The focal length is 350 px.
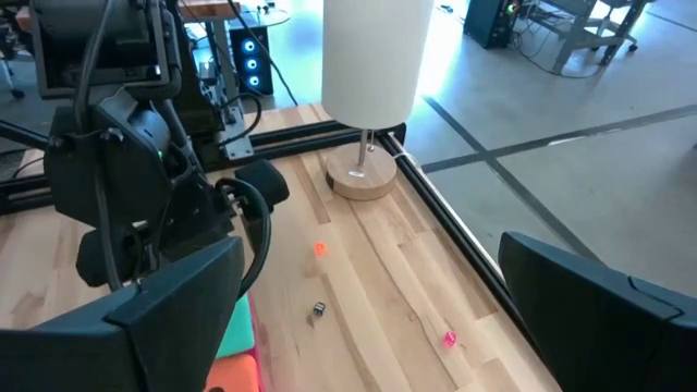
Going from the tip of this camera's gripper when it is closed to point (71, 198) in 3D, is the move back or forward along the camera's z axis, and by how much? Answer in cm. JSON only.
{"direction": "forward", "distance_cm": 9.4}

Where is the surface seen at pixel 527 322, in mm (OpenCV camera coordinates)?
(49, 34, 94)

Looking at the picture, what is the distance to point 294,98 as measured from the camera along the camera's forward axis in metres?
2.52

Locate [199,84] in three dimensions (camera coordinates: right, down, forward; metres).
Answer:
(-0.239, -0.179, 0.579)

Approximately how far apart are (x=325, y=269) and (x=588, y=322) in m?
0.51

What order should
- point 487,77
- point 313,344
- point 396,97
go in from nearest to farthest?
1. point 313,344
2. point 396,97
3. point 487,77

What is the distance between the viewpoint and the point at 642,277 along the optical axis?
1595 mm

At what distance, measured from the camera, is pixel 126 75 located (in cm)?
23.3

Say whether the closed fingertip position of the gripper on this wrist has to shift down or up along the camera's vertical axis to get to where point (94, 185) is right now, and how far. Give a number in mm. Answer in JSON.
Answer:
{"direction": "up", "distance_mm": 23}

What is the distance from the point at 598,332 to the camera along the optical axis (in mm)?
71

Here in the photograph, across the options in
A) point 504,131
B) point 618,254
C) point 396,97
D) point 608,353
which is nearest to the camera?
point 608,353

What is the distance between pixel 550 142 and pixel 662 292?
2624mm

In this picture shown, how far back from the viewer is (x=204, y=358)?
0.273 ft

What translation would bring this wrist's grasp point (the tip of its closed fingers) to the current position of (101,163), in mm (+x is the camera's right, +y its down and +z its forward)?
(-149, -36, 92)

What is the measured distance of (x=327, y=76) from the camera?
21.41 inches

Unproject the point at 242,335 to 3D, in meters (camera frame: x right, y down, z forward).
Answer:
(-0.113, 0.154, 0.385)

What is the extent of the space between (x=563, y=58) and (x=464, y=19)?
3.476ft

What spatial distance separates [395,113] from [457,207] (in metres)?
1.41

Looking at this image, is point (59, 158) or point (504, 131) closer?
point (59, 158)

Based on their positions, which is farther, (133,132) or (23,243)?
(23,243)

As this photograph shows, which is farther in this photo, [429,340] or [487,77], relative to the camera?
[487,77]

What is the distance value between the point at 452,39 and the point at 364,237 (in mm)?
3465

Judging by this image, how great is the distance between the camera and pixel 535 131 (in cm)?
240.3

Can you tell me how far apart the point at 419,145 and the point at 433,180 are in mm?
330

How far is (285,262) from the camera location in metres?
0.57

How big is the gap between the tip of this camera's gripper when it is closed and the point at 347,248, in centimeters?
49.3

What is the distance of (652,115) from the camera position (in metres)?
2.61
